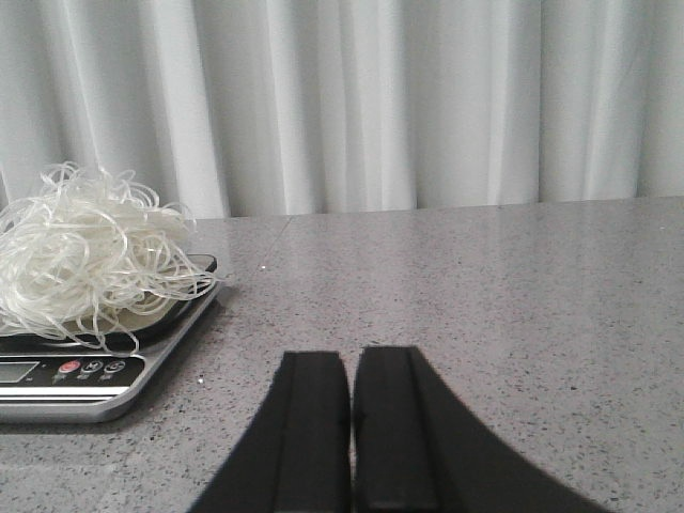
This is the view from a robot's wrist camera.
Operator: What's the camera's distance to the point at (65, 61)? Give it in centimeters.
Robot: Somewhere near 73.1 centimeters.
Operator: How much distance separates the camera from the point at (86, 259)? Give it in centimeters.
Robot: That's 34.7 centimeters.
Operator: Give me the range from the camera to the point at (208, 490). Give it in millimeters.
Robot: Roughly 68 millimeters from the viewpoint.
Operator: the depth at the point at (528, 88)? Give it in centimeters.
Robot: Roughly 68.1 centimeters.
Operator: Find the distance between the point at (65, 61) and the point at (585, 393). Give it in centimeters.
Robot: Roughly 75.0 centimeters in a straight line.
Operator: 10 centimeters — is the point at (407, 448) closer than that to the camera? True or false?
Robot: True.
